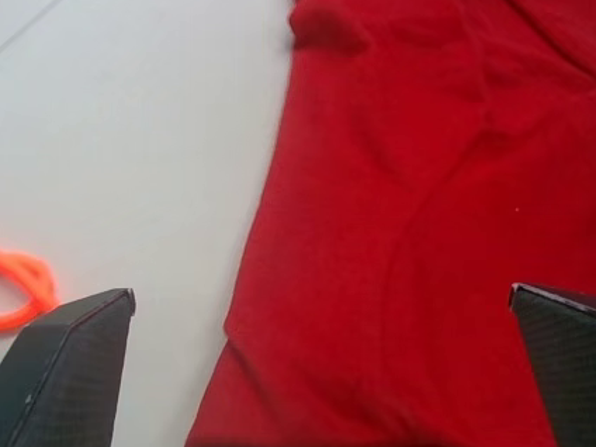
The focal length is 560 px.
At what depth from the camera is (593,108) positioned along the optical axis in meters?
0.25

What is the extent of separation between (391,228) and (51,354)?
14.8 centimetres

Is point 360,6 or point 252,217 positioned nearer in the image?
point 252,217

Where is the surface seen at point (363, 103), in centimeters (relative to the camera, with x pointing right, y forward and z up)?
(2.9, 25.1, 5.3)

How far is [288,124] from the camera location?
24.1cm

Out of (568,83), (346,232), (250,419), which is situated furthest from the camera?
(568,83)

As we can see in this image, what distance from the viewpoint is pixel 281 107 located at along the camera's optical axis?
0.826 ft

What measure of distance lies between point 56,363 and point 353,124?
193mm

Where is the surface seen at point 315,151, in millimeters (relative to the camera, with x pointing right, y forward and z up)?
(7, 228, 29)

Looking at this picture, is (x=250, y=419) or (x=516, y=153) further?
(x=516, y=153)

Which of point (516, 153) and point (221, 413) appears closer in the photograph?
point (221, 413)

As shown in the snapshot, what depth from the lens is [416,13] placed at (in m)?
0.31

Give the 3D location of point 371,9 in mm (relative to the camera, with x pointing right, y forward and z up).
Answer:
(39, 308, 116)

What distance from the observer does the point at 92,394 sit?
7.5 centimetres

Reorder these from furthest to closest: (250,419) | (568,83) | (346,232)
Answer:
(568,83)
(346,232)
(250,419)

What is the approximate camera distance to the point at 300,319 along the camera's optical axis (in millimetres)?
166

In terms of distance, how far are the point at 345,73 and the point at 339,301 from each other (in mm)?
134

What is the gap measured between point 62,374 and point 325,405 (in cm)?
9.1

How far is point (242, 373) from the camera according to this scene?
0.15 meters

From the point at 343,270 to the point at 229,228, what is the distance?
44mm

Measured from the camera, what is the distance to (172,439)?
0.472ft

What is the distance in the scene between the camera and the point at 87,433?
0.236 ft

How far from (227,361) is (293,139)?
4.29 inches
